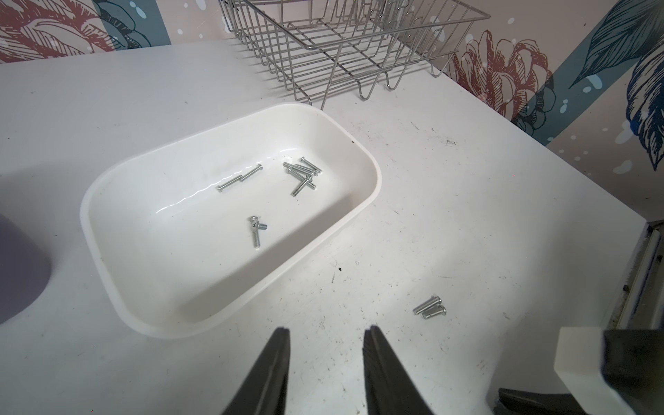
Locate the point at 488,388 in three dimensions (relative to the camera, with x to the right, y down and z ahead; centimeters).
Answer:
(14.7, 16.0, 21.3)

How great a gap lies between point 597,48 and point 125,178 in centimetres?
72.7

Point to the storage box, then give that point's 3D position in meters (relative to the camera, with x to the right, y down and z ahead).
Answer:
(186, 258), at (-0.139, 0.052, 0.231)

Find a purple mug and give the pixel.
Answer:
(18, 265)

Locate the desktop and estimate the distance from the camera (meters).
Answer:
(467,215), 0.325 meters

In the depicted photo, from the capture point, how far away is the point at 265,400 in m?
0.062

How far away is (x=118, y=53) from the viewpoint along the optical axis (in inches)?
15.64

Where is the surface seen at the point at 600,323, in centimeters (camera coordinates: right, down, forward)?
(31.4, 13.1, 26.7)

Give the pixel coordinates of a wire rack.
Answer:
[341,47]

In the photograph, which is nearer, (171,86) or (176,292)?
(176,292)

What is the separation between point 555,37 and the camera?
44.3 centimetres

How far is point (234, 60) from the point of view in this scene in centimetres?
44.4

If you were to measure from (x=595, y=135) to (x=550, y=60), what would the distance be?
6.41 inches

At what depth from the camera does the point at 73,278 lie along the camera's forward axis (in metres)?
0.207

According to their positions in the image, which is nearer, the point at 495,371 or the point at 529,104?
the point at 495,371

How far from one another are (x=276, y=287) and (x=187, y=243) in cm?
10.1

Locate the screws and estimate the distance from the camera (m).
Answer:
(304, 176), 0.312 m

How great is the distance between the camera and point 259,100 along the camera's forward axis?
0.390 m

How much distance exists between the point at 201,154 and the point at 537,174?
523 mm

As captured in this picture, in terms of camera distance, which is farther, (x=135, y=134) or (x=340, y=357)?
(x=135, y=134)

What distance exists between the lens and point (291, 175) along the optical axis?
12.16 inches

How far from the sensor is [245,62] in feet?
1.461
